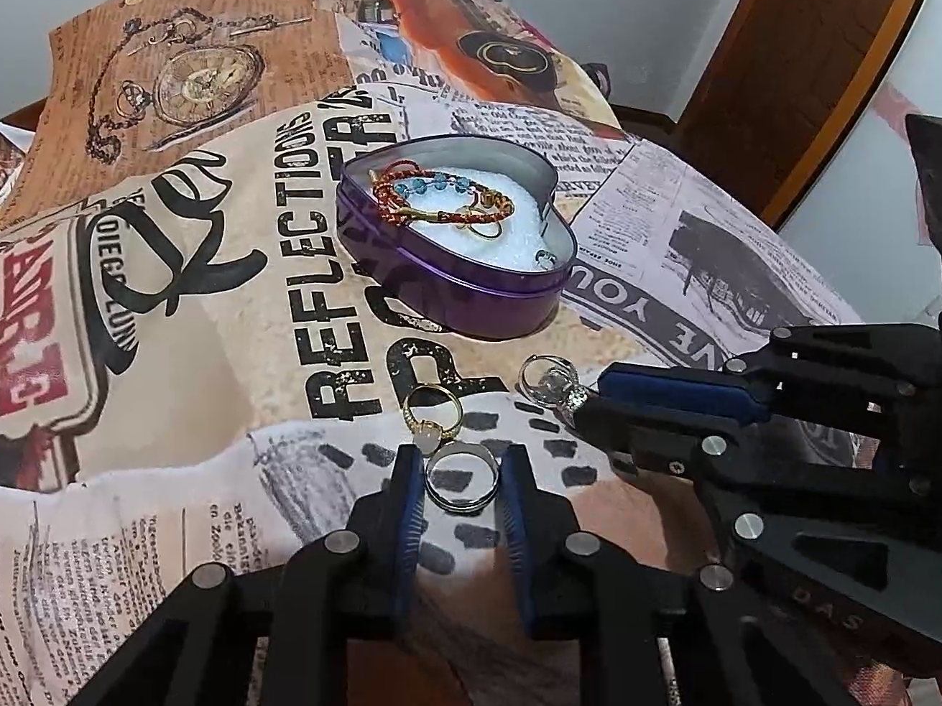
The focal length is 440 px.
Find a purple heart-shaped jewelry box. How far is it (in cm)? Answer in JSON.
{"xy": [473, 299], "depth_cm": 15.6}
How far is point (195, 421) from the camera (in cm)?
12.3
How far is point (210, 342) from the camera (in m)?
0.137
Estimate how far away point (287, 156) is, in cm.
20.0
